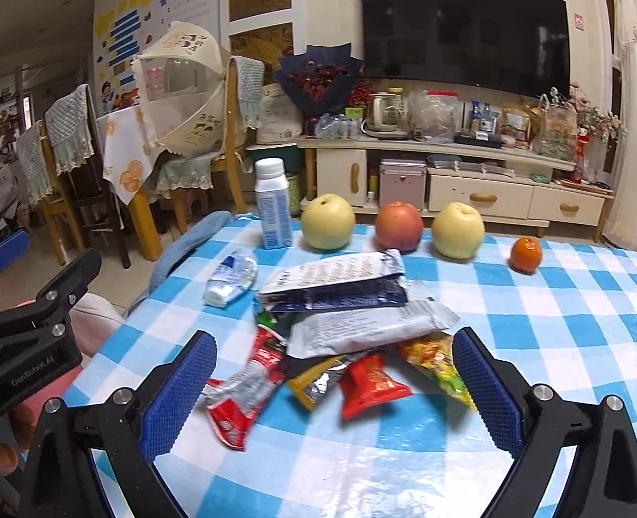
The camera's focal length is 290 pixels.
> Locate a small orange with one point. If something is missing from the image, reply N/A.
(x=527, y=254)
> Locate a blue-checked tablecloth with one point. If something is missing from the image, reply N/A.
(x=572, y=315)
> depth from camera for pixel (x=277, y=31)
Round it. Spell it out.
one hundred thirty centimetres
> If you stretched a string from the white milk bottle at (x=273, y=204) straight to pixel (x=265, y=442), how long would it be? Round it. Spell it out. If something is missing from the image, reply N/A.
thirty-two centimetres
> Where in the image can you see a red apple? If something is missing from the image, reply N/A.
(x=398, y=226)
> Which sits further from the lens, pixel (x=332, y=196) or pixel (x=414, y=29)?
pixel (x=414, y=29)
